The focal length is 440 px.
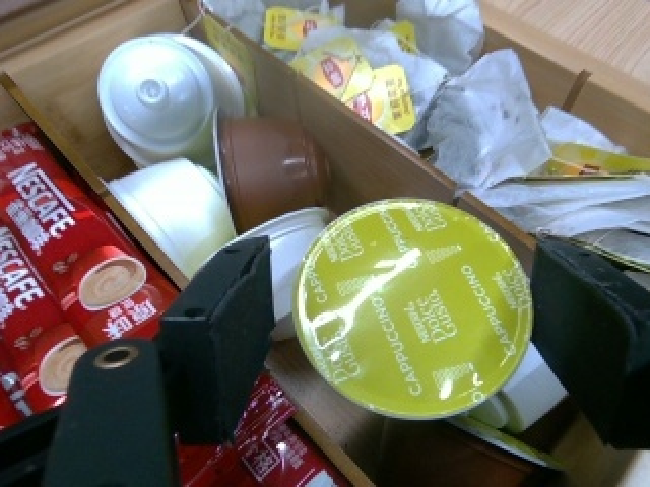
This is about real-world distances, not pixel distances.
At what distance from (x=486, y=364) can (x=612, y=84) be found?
11.1 centimetres

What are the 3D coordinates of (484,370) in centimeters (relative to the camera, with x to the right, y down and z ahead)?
(3.2, 2.6, 8.7)

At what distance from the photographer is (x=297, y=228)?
140mm

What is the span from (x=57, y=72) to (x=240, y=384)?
0.147 metres

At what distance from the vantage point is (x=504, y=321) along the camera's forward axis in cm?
9.2

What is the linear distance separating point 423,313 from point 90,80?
0.154m

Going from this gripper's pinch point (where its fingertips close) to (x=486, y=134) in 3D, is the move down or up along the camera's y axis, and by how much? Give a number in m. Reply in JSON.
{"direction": "up", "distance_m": 0.044}

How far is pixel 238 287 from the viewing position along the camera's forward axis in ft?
0.244

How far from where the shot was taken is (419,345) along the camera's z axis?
9.0cm

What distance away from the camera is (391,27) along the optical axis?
17.6 centimetres

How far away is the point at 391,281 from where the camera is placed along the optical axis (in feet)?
0.321

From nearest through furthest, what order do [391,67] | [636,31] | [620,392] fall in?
[620,392], [391,67], [636,31]

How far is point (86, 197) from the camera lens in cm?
13.0

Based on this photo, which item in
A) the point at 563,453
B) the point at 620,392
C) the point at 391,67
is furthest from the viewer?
the point at 391,67

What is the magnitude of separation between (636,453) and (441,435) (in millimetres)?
41

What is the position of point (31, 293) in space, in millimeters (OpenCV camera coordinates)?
(-75, 13, 118)

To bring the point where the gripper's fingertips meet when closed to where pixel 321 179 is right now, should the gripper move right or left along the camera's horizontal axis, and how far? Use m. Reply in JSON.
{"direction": "left", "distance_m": 0.019}

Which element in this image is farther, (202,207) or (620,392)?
(202,207)

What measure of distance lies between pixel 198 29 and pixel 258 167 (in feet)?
0.246

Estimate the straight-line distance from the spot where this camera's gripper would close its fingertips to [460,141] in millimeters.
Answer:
58

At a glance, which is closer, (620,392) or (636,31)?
(620,392)

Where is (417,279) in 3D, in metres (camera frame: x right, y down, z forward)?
(0.021, 0.008, 0.098)

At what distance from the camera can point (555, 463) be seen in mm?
104

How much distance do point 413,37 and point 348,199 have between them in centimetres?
7.1

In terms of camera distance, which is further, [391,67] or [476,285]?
[391,67]

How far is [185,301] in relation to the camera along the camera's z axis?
2.71 inches

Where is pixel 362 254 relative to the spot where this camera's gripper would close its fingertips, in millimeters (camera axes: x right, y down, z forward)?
(-9, -5, -10)
